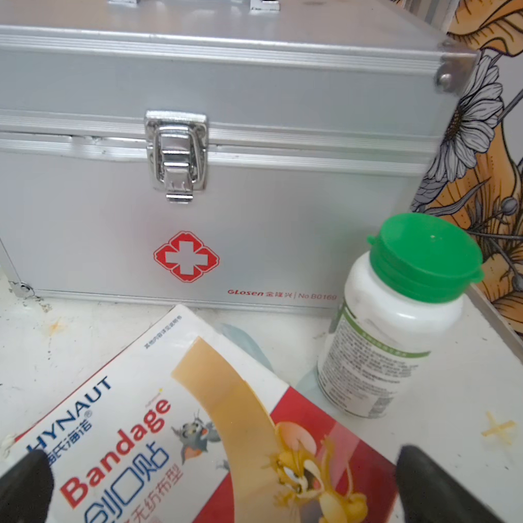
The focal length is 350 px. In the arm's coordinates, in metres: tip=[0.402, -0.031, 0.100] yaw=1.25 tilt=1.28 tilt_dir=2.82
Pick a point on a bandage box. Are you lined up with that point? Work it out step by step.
Bandage box: at (164, 451)
Spot straight below the gripper: (221, 516)
Gap right in the picture ≈ -0.025 m
Gap up in the picture ≈ 0.021 m
Picture right, in the arm's axes = (cos(yaw), sin(yaw)) = (cos(1.25), sin(1.25)) = (0.315, 0.949)
Picture up, in the arm's axes = (-sin(yaw), cos(yaw)) = (-0.949, 0.315)
Move = gap right · picture right + gap up · picture up = -0.025 · (0.315, 0.949) + 0.021 · (-0.949, 0.315) = (-0.028, -0.017) m
Target = tip + move = (0.402, -0.031) + (-0.028, -0.017) = (0.374, -0.048) m
Distance to move = √((-0.028)² + (-0.017)²) = 0.033 m
Lined up (within 0.02 m)? 0.033 ≥ 0.02, so no
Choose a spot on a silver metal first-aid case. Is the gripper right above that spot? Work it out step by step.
Silver metal first-aid case: at (164, 101)
Spot straight below the gripper: (221, 516)
Gap right in the picture ≈ -0.030 m
Gap up in the picture ≈ 0.128 m
Picture right, in the arm's axes = (cos(yaw), sin(yaw)) = (cos(1.25), sin(1.25)) = (0.315, 0.949)
Picture up, in the arm's axes = (-sin(yaw), cos(yaw)) = (-0.949, 0.315)
Move = gap right · picture right + gap up · picture up = -0.030 · (0.315, 0.949) + 0.128 · (-0.949, 0.315) = (-0.131, 0.012) m
Target = tip + move = (0.402, -0.031) + (-0.131, 0.012) = (0.271, -0.019) m
Distance to move = √((-0.131)² + 0.012²) = 0.132 m
Lined up (within 0.02 m)? 0.132 ≥ 0.02, so no
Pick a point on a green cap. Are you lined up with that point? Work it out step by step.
Green cap: at (426, 257)
Spot straight below the gripper: (221, 516)
Gap right in the picture ≈ 0.080 m
Gap up in the picture ≈ 0.070 m
Picture right, in the arm's axes = (cos(yaw), sin(yaw)) = (cos(1.25), sin(1.25)) = (0.315, 0.949)
Picture up, in the arm's axes = (-sin(yaw), cos(yaw)) = (-0.949, 0.315)
Move = gap right · picture right + gap up · picture up = 0.080 · (0.315, 0.949) + 0.070 · (-0.949, 0.315) = (-0.041, 0.098) m
Target = tip + move = (0.402, -0.031) + (-0.041, 0.098) = (0.361, 0.067) m
Distance to move = √((-0.041)² + 0.098²) = 0.106 m
Lined up (within 0.02 m)? 0.106 ≥ 0.02, so no
